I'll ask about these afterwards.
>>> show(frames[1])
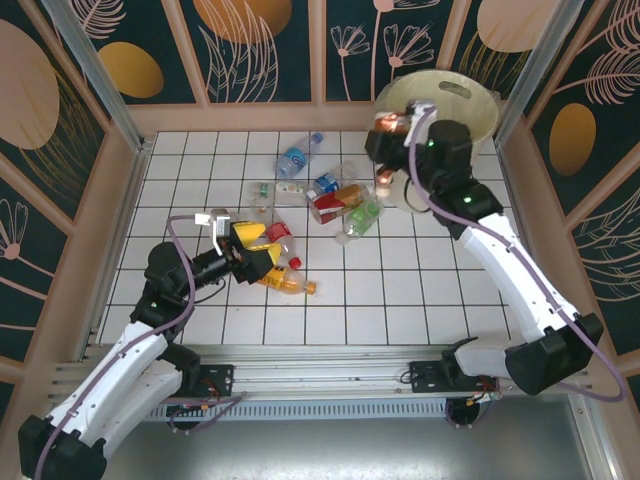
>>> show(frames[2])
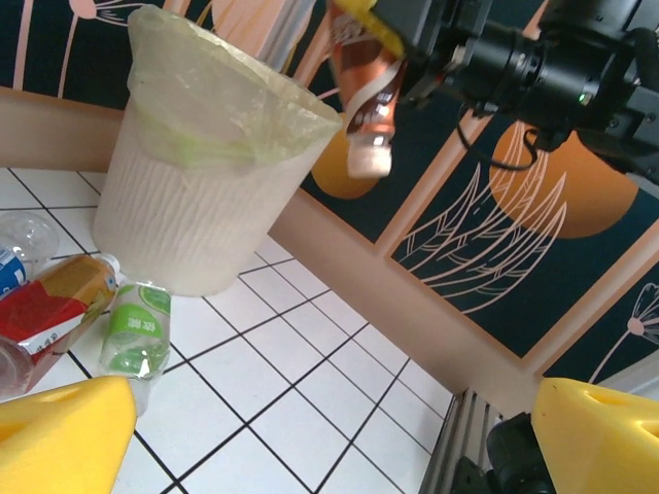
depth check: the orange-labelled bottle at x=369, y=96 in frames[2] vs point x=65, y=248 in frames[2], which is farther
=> point x=65, y=248 in frames[2]
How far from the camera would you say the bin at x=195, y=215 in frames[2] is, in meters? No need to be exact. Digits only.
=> 0.47
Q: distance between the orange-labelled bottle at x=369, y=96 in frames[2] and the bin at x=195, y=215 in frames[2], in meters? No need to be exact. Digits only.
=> 0.26
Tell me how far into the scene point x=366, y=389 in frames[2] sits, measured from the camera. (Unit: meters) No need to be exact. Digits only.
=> 0.61
